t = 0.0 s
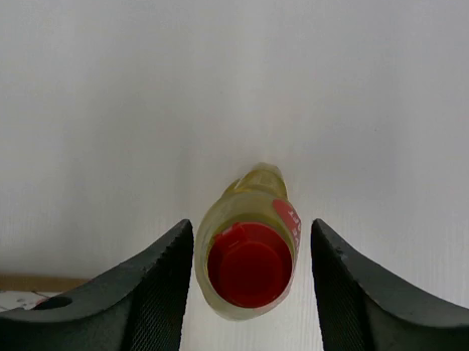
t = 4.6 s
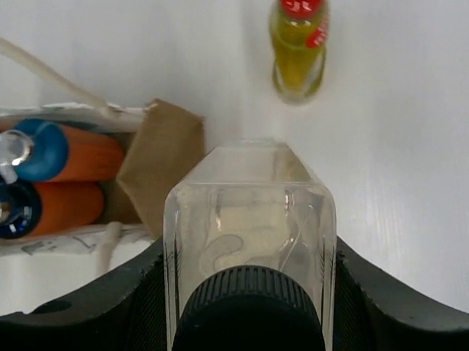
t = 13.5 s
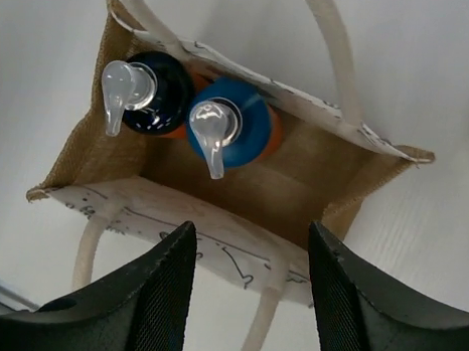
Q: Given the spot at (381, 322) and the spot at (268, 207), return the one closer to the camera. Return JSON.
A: {"estimate": "spot at (381, 322)"}
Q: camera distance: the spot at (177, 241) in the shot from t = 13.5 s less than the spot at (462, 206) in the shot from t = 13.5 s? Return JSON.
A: {"estimate": true}
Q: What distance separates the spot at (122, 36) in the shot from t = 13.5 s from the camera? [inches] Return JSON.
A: {"estimate_in": 9.8}
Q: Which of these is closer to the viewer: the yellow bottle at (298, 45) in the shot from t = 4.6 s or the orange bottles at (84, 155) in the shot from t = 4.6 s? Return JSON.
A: {"estimate": "yellow bottle"}
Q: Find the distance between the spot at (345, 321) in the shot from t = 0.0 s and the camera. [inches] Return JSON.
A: {"estimate_in": 3.5}
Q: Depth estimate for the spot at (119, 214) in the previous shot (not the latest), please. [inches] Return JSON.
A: {"estimate_in": 18.9}
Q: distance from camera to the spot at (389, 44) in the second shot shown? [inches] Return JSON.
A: {"estimate_in": 17.3}
